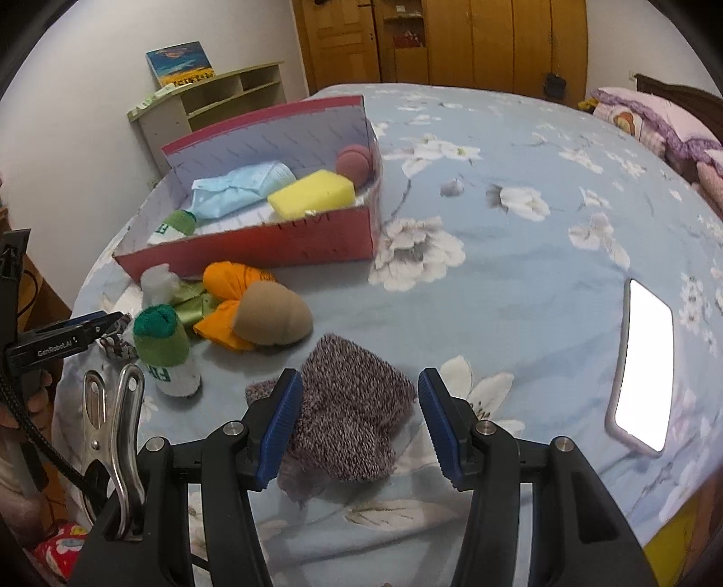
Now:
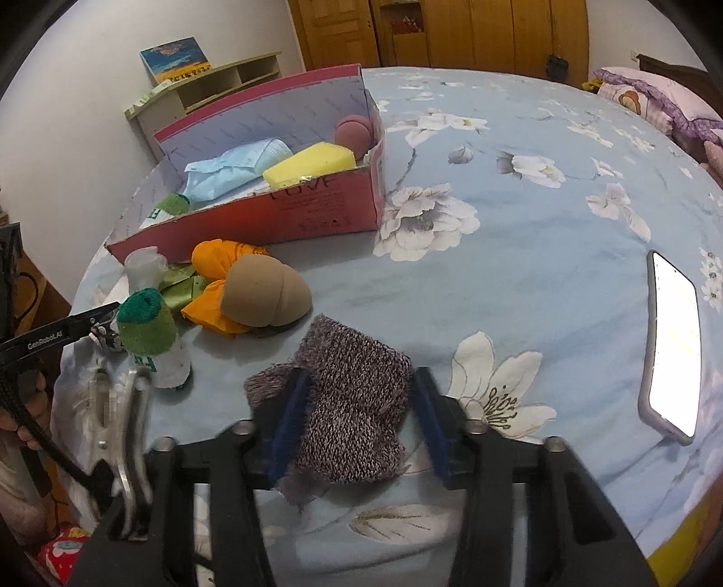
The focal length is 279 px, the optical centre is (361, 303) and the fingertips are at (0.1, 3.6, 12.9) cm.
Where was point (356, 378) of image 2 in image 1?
[365, 391]
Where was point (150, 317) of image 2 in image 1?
[168, 333]
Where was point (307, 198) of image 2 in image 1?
[310, 229]
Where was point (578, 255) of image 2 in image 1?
[555, 286]
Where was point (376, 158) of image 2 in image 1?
[374, 195]
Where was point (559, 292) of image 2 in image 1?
[535, 321]
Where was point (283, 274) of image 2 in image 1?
[289, 301]
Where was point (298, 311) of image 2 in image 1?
[300, 332]
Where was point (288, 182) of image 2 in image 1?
[294, 214]
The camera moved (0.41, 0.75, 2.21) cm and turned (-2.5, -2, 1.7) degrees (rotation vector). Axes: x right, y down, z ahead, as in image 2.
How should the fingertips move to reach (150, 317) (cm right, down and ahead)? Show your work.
Same point in image 1: (168, 333)
Lens distortion: too large to triangulate
Estimated depth ≈ 11.7 cm
Right of the camera ≈ -11.2 cm
Down from the camera ≈ 0.8 cm
Offset = (right, down, depth) − fingertips = (-11.2, 0.8, 11.7) − (0.1, 3.6, 12.9) = (-11.3, -2.8, -1.2) cm
Would the fingertips close on that exact spot? no
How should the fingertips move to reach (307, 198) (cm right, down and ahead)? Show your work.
Same point in image 1: (310, 229)
Lens distortion: too large to triangulate
Estimated depth ≈ 16.4 cm
Right of the camera ≈ -3.4 cm
Down from the camera ≈ -6.6 cm
Offset = (right, down, depth) − fingertips = (-3.4, -6.6, 16.4) − (0.1, 3.6, 12.9) = (-3.5, -10.2, 3.5) cm
Would the fingertips close on that exact spot? no
